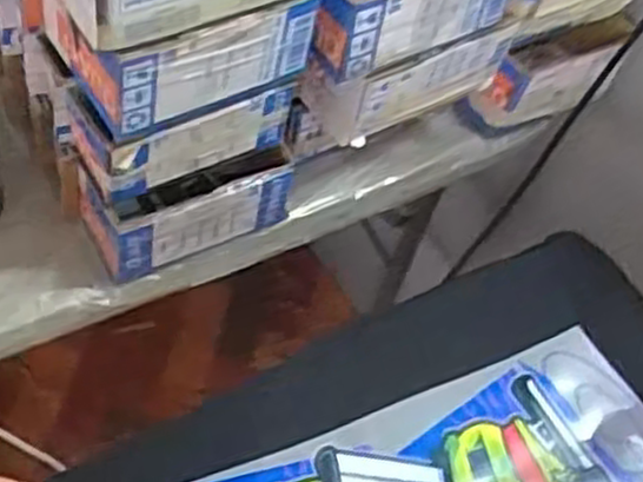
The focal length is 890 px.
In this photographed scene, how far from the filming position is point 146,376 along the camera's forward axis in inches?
59.77

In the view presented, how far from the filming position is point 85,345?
1488 millimetres

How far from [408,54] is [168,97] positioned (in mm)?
195

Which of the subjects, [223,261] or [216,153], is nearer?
[216,153]

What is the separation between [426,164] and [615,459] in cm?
36.2

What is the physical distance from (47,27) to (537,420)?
0.409 metres

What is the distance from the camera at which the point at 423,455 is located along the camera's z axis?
1.694 ft

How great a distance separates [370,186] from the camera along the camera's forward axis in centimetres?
80.9

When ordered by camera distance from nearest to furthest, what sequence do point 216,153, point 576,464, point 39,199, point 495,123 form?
point 576,464 → point 216,153 → point 39,199 → point 495,123

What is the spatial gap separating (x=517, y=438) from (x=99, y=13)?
0.340 m

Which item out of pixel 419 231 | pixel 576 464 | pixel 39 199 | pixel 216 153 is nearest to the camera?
pixel 576 464

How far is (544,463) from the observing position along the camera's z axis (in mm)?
527

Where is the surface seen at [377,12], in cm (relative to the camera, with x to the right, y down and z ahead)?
(3.7, -15.5, 61.0)

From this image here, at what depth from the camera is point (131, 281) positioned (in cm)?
71.2

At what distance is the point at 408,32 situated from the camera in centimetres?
64.4

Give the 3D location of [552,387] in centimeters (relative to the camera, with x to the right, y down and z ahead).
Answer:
(13.8, 8.8, 56.0)

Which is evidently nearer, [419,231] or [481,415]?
[481,415]

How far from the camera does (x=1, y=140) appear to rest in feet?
2.497

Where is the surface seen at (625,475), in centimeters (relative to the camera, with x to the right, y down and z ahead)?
(17.1, 13.3, 53.0)

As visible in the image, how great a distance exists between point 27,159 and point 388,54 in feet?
1.109

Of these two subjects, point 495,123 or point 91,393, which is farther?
point 91,393

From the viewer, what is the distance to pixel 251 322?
4.980ft

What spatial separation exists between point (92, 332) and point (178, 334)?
146 millimetres
